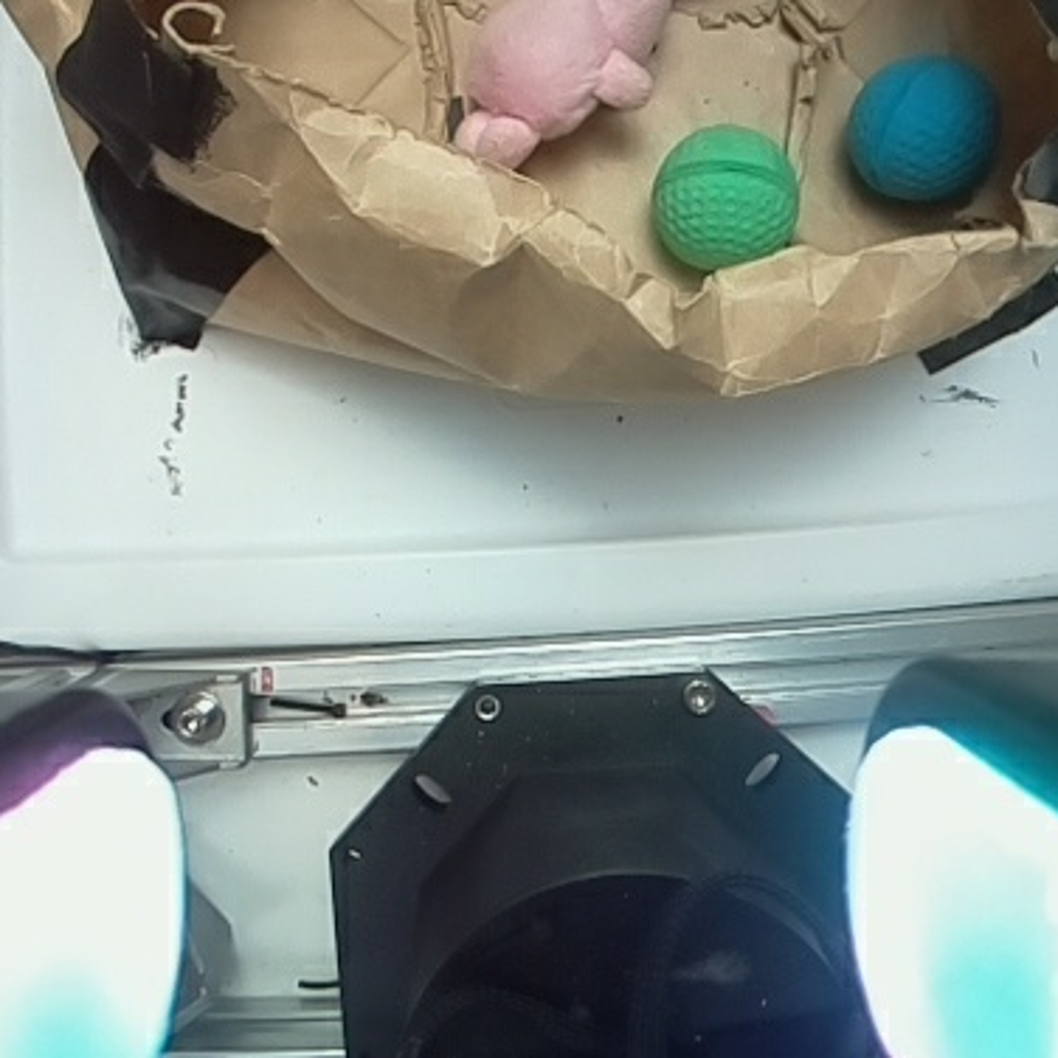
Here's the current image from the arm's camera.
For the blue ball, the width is 1.6 inches.
